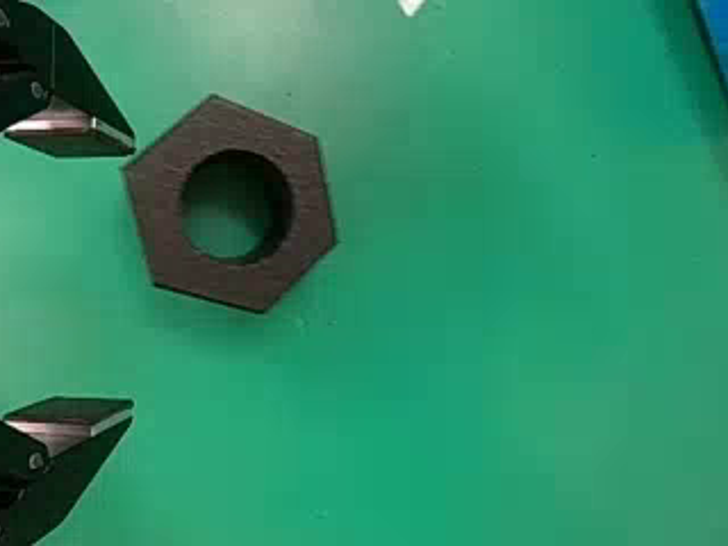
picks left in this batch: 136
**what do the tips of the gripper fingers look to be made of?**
Looks like metal

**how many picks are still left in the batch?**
There are 136 picks left in the batch.

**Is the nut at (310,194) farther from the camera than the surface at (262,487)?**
No

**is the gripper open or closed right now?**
The gripper is open.

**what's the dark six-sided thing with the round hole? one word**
Nut

